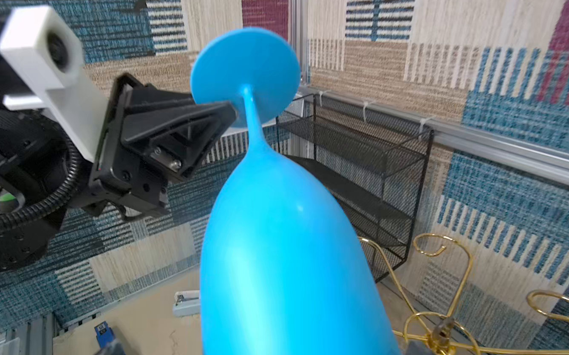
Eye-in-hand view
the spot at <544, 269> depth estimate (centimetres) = 49.1
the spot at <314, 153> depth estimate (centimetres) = 83.7
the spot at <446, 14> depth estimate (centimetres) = 50.0
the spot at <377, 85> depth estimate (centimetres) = 64.3
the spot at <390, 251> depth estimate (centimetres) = 68.2
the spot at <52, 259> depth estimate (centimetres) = 60.5
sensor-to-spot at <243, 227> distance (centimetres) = 11.3
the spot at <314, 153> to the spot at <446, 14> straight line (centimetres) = 42.1
